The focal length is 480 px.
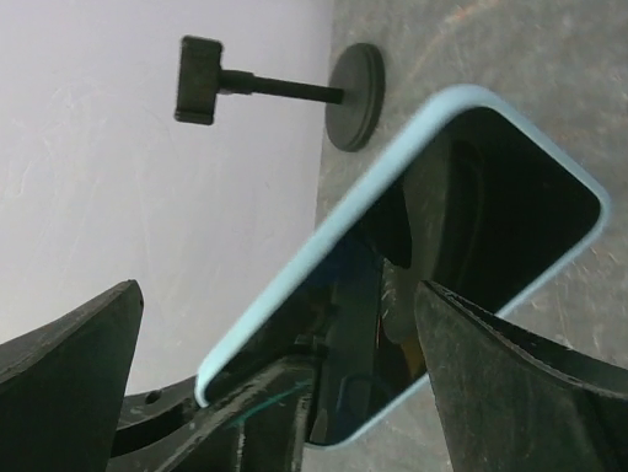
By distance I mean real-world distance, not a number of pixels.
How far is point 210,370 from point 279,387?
26mm

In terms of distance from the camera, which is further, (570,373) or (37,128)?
(37,128)

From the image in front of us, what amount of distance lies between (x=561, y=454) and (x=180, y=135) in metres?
0.597

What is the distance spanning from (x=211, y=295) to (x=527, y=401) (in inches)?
23.78

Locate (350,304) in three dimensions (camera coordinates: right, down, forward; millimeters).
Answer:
(12, 23, 165)

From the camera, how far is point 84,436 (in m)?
0.103

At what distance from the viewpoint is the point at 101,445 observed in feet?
0.369

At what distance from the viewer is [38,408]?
0.274 ft

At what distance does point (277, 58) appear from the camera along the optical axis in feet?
2.086

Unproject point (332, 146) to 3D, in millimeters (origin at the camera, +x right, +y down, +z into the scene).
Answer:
(22, -107, 577)

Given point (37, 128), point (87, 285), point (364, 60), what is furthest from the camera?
point (87, 285)

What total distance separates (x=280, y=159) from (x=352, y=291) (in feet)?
1.696

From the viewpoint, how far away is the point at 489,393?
0.325 feet

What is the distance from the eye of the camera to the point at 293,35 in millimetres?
638

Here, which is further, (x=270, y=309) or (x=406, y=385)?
(x=406, y=385)

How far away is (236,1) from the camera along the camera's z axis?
1.987 feet

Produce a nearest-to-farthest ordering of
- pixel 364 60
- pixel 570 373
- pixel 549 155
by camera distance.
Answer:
pixel 570 373 → pixel 549 155 → pixel 364 60

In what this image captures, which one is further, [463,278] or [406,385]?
[406,385]

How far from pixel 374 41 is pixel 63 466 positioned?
47.4 cm

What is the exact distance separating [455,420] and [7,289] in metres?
0.610

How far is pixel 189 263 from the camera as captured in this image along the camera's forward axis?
642 mm

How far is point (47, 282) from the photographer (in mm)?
583

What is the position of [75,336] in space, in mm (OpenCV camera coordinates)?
(-50, 21, 99)
